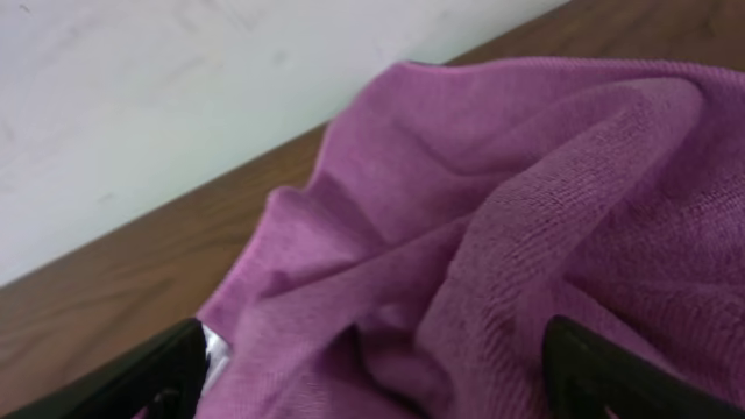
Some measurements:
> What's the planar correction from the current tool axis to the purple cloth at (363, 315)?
Left: 0.1 in, then down: 1.0 in.
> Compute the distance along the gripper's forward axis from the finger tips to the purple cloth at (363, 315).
Approximately 1.7 in.
